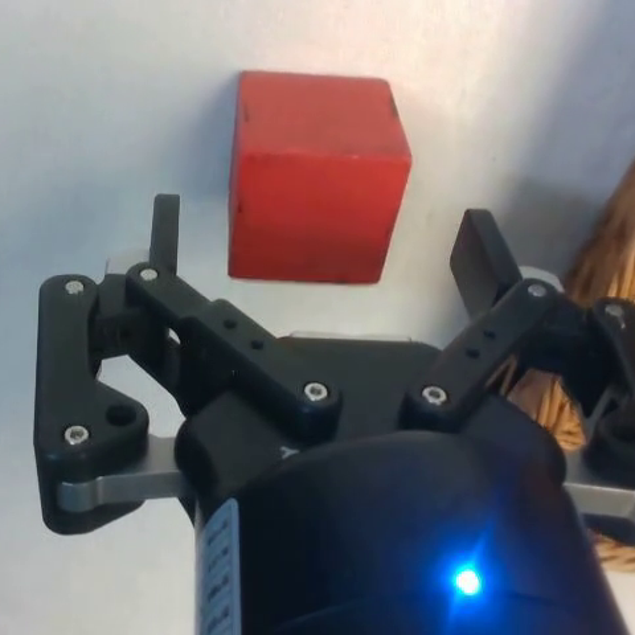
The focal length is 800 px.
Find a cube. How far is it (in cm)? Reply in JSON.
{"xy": [316, 175], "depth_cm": 23.2}
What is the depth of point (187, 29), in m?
0.255
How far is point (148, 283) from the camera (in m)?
0.173
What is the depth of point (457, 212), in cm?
29.9
